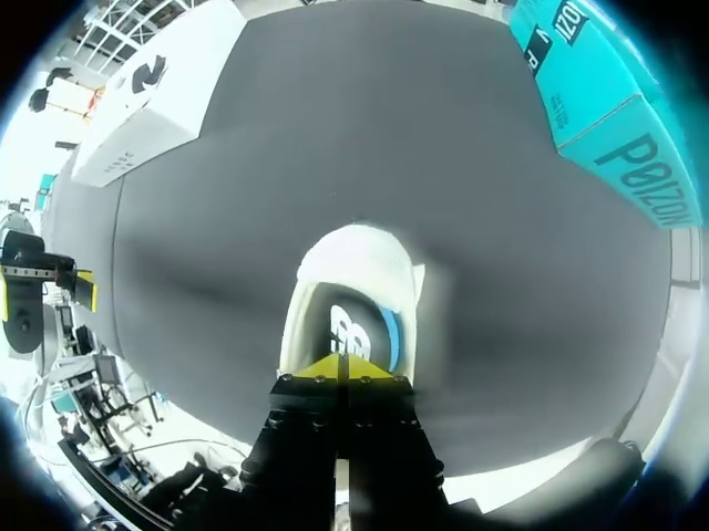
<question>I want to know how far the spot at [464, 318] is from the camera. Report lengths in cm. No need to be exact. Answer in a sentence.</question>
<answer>The range from the camera to the spot at [464, 318] is 19 centimetres.</answer>
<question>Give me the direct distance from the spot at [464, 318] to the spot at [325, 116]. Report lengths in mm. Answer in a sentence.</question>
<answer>The segment joining the spot at [464, 318] and the spot at [325, 116] has a length of 237 millimetres.</answer>
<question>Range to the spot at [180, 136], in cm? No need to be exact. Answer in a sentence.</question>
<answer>In camera coordinates, the spot at [180, 136] has a depth of 21 centimetres.</answer>
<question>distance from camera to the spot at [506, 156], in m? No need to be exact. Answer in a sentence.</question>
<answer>Measured from the camera, the spot at [506, 156] is 0.17 metres away.</answer>
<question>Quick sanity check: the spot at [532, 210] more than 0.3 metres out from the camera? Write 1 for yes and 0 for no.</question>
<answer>0</answer>
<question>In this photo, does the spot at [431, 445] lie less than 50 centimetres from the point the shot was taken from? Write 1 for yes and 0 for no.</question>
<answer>1</answer>
